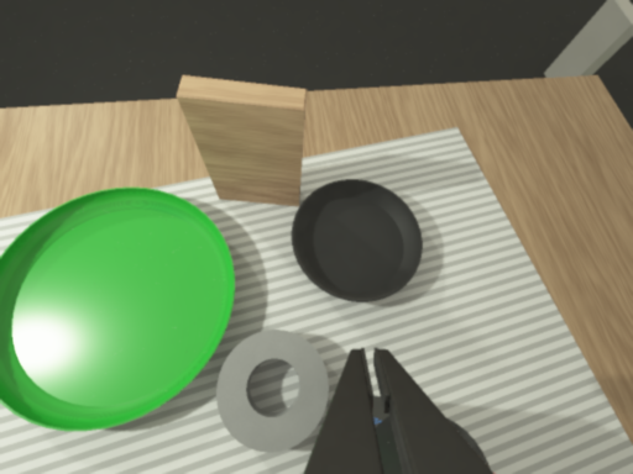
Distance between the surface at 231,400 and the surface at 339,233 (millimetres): 133
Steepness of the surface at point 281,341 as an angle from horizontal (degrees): 0
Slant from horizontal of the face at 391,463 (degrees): 63
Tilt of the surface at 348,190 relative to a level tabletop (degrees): 57
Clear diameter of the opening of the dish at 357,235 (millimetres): 93
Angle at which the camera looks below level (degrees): 68
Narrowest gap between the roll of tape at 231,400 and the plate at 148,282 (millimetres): 9
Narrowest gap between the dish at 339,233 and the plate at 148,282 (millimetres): 42
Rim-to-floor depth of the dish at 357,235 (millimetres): 13
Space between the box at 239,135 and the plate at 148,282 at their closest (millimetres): 20
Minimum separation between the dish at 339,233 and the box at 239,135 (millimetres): 5
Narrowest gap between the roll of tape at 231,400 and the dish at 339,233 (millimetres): 33
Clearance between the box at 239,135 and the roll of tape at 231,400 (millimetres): 98
